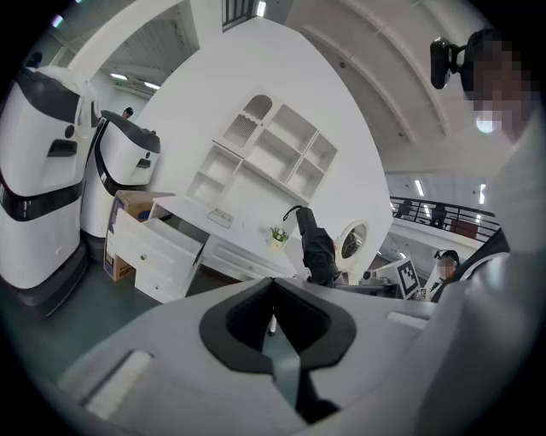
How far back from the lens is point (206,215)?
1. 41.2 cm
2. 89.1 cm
2. 89.1 cm
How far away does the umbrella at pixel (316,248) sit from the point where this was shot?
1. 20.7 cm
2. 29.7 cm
1. 20.7 cm
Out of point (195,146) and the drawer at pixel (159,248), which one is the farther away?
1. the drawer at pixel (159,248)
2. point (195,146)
2. point (195,146)
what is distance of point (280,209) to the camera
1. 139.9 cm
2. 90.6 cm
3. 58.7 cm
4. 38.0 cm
1. 139.9 cm
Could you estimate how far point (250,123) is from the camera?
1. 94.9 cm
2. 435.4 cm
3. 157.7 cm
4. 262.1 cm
1. 94.9 cm
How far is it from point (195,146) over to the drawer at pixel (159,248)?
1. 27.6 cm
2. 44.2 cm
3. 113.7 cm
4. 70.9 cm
3. 113.7 cm
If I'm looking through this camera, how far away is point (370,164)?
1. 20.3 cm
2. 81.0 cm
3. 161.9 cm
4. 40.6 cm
3. 161.9 cm
